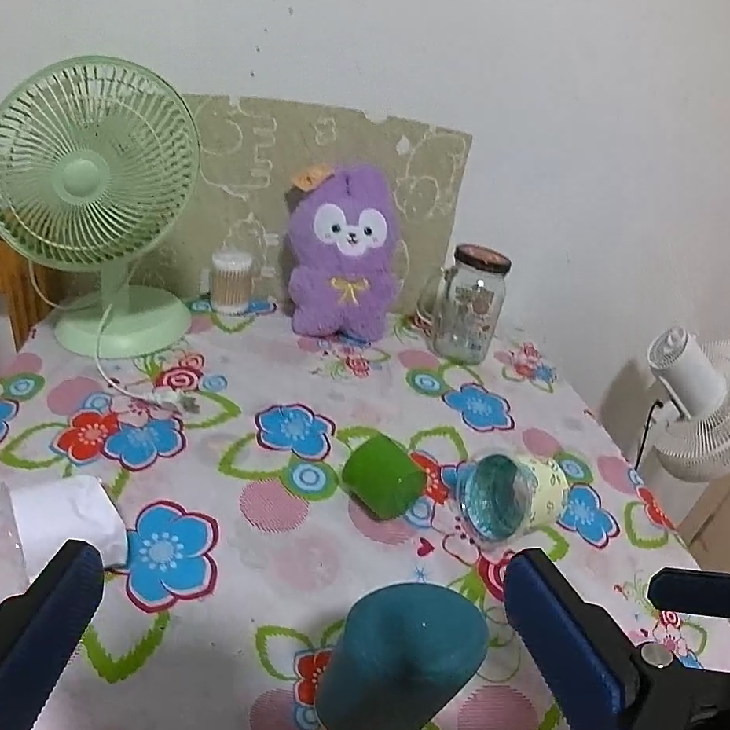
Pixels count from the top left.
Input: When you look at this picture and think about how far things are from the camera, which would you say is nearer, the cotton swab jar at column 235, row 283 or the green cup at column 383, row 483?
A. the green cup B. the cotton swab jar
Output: A. the green cup
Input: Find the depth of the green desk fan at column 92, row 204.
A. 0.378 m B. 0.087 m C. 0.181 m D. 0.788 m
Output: A. 0.378 m
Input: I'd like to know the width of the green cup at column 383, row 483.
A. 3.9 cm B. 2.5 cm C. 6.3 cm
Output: C. 6.3 cm
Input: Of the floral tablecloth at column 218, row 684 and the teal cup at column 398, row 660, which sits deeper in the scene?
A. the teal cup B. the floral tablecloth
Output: B. the floral tablecloth
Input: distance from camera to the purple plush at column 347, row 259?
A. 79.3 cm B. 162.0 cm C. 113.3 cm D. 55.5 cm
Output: D. 55.5 cm
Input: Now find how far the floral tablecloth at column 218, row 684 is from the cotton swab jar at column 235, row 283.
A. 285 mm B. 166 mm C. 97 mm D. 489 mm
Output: D. 489 mm
